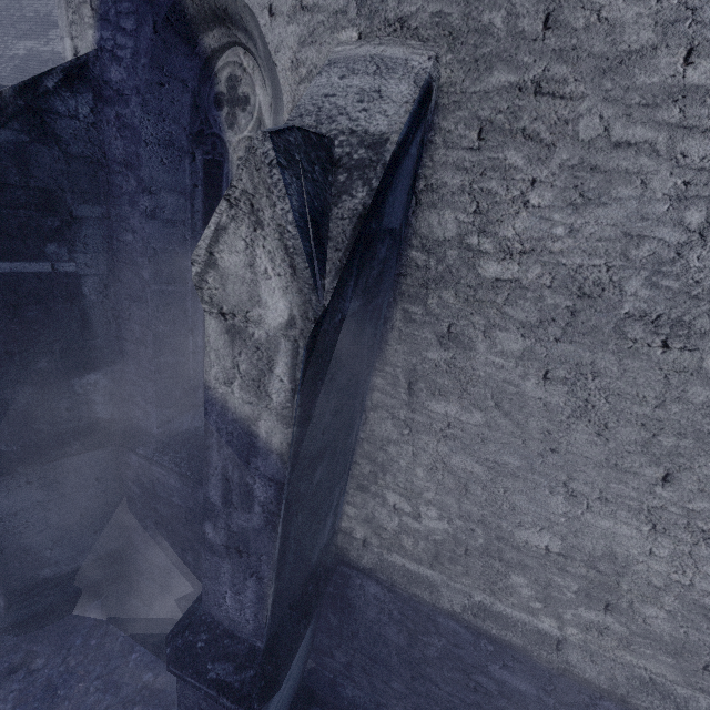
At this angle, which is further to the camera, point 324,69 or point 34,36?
point 34,36

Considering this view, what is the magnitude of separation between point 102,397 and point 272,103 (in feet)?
11.1

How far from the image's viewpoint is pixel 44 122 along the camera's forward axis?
276 centimetres

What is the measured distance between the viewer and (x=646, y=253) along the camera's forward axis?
1.85m

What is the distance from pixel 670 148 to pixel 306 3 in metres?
2.15

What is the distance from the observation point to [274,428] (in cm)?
165

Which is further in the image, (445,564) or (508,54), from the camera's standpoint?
(445,564)

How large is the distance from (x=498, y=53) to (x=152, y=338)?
356cm

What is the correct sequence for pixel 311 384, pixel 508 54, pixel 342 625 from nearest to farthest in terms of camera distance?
pixel 311 384, pixel 508 54, pixel 342 625

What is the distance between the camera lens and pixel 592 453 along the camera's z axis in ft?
7.39

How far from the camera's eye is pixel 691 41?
1.57m

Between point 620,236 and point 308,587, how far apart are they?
10.4ft

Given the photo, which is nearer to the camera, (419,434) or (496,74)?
(496,74)

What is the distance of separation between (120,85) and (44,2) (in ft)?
56.6

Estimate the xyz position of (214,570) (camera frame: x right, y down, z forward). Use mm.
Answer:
(-861, 1324, 2178)

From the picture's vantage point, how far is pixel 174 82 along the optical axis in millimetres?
2766

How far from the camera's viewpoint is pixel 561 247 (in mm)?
1990

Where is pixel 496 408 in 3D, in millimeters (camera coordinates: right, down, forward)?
(960, 365, 2410)

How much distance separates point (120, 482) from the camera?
4.32 metres

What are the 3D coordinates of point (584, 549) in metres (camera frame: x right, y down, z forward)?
(1.59, 1.36, 2.47)

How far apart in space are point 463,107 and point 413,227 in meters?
0.68

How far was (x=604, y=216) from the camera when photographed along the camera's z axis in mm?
1876

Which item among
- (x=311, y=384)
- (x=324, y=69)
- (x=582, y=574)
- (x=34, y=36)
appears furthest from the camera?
(x=34, y=36)
